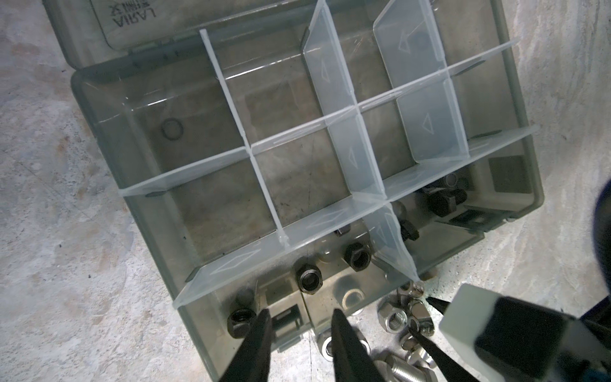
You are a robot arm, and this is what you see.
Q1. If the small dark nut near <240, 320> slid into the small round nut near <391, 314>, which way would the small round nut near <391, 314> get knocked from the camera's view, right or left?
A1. Right.

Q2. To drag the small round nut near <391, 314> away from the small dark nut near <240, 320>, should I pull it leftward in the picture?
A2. No.

